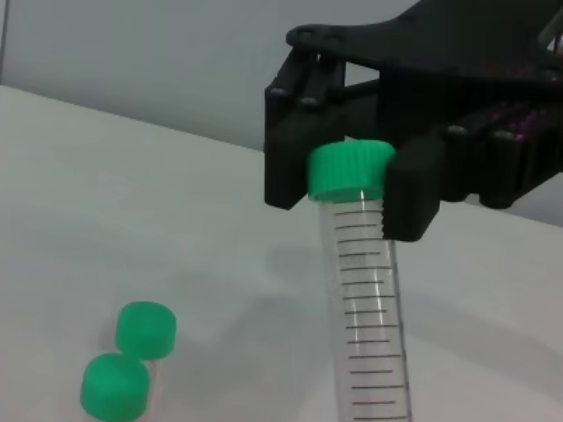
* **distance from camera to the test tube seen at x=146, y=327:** 289 mm
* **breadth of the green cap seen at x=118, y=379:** 20 mm
